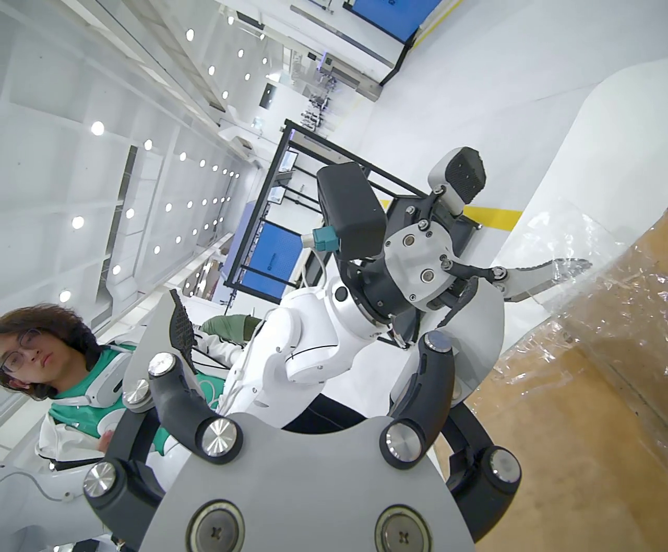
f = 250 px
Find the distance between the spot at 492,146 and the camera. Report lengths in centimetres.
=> 137.0
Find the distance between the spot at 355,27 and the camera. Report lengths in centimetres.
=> 332.0
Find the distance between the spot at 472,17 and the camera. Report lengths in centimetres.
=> 201.9
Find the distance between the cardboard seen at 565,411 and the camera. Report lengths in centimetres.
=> 21.9
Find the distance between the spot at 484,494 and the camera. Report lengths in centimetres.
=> 6.1
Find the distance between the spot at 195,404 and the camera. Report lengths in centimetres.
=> 6.7
